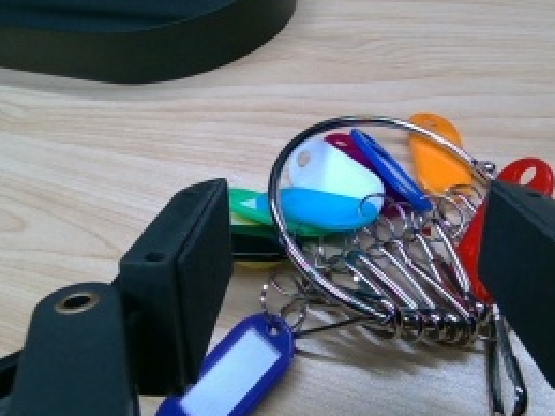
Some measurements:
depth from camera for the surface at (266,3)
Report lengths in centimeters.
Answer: 24.5 cm
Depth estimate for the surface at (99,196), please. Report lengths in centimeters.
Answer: 20.0 cm
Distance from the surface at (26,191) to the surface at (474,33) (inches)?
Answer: 9.0 in
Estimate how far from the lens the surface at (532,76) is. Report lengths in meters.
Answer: 0.205 m
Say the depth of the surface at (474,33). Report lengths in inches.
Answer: 9.2 in
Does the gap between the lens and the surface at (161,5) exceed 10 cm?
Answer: yes
